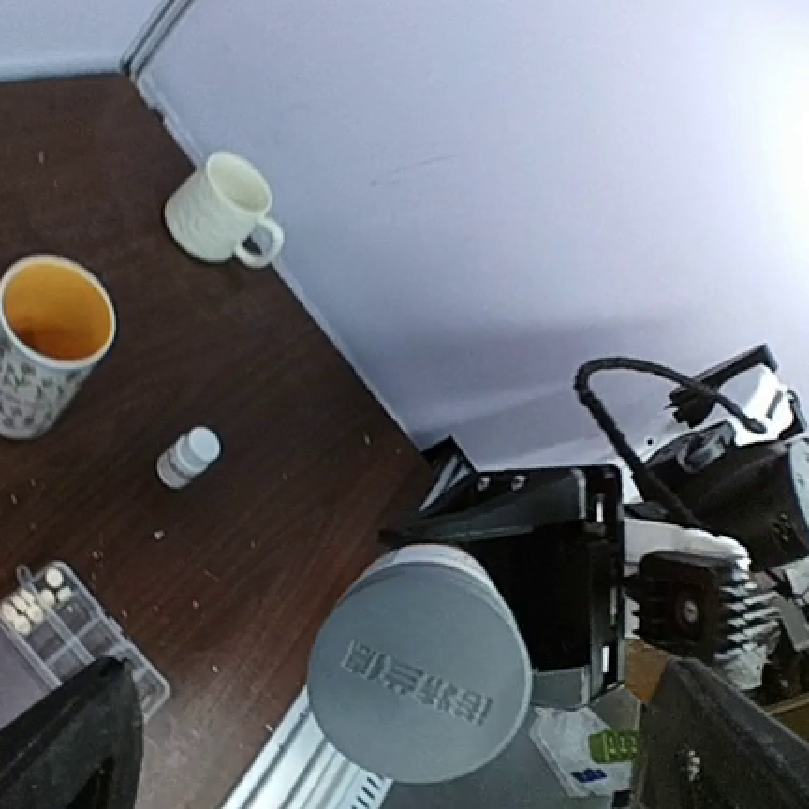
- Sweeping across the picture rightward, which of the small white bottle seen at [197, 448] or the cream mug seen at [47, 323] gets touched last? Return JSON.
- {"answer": "the small white bottle"}
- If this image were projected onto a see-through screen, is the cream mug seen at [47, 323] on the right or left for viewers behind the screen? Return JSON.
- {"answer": "right"}
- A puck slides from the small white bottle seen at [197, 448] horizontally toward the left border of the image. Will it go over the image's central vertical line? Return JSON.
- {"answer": "no"}
